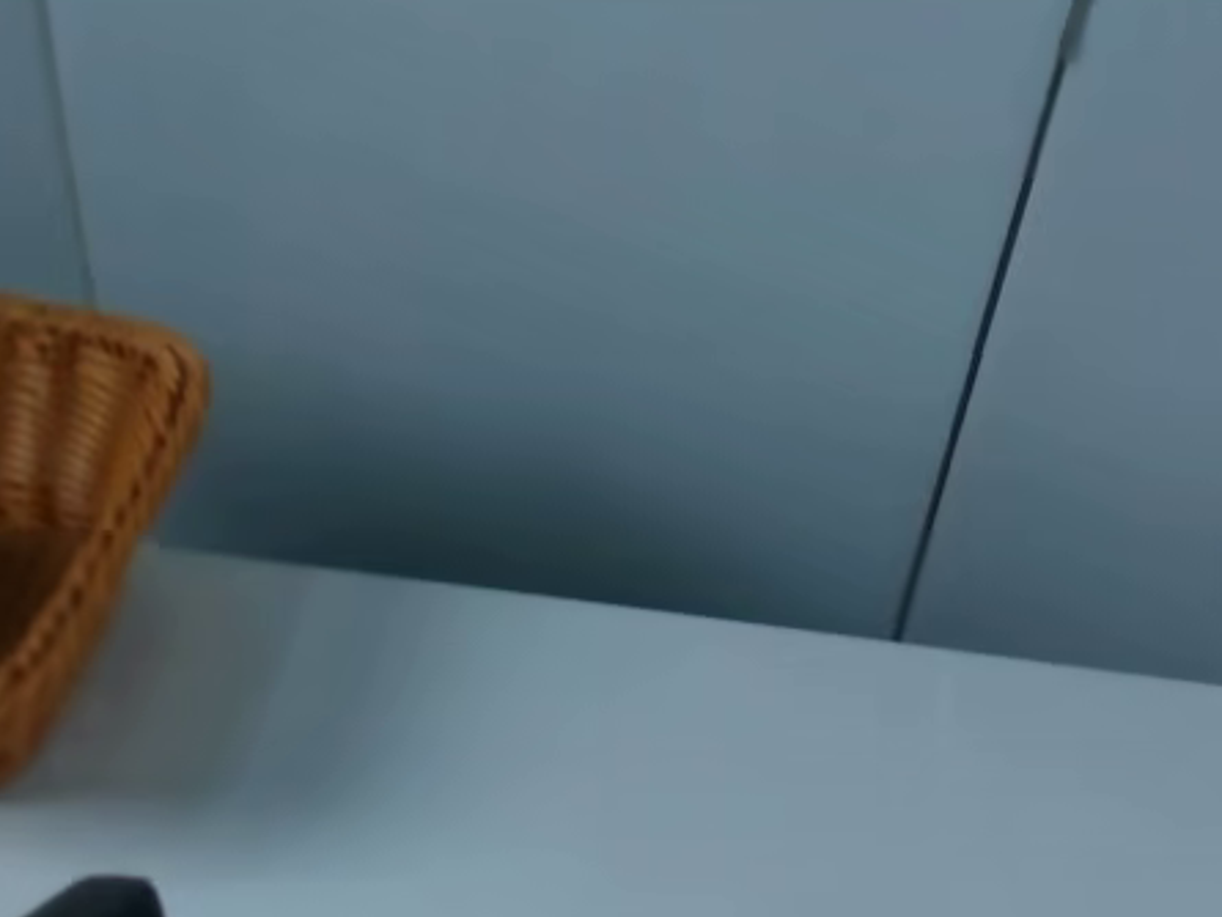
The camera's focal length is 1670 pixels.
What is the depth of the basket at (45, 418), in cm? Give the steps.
Actual size ≈ 14.8 cm
Edges: (52, 306), (52, 723)
Size in pixels = 723 - 306 = 417 px
Distance from the camera = focal length · actual size / size in pixels = 1670 · 14.8 / 417 = 59.3 cm
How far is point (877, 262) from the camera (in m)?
0.649
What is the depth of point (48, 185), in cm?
66.8
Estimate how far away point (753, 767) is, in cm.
61.2
